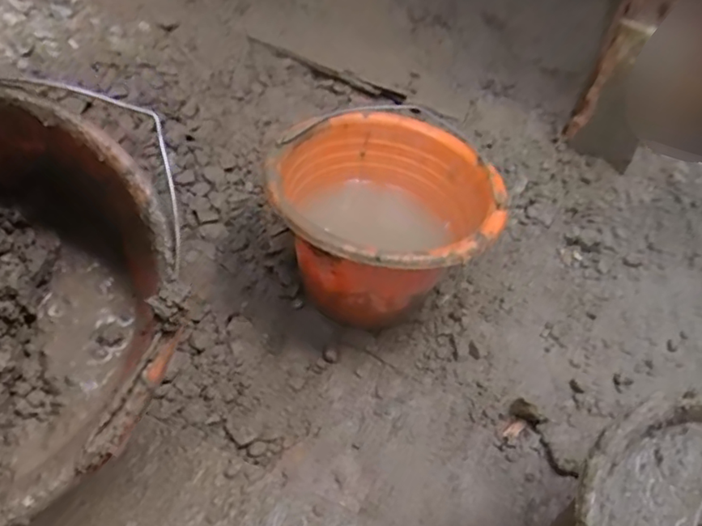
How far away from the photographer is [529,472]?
1.945 ft

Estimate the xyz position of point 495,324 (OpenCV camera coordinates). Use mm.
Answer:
(174, 74, 703)

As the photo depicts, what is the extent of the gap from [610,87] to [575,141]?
91 mm

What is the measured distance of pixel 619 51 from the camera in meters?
0.783

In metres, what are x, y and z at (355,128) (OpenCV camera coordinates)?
(0.005, -0.158, 0.681)

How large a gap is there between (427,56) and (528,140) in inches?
9.21

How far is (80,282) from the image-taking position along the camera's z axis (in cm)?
38.9

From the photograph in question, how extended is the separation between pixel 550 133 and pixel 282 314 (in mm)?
494

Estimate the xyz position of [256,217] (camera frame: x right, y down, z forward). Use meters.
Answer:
(-0.122, -0.059, 0.748)

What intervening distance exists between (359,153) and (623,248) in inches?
15.91

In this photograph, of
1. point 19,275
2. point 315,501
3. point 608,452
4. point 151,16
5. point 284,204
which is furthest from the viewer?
point 151,16

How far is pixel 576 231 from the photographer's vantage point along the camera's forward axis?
82.2 centimetres

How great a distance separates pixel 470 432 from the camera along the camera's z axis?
60.7cm

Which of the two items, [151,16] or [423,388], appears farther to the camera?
[151,16]

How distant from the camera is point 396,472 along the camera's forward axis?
56.6 cm

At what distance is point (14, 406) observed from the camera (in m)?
0.344

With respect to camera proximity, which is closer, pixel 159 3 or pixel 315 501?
pixel 315 501

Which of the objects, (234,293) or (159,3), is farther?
(159,3)

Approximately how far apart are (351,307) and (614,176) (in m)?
0.479

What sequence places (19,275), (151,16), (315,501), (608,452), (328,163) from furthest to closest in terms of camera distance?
1. (151,16)
2. (328,163)
3. (315,501)
4. (608,452)
5. (19,275)

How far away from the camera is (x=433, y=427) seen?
1.977 feet

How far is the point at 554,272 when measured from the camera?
2.551 ft

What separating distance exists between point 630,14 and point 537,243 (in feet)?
1.011
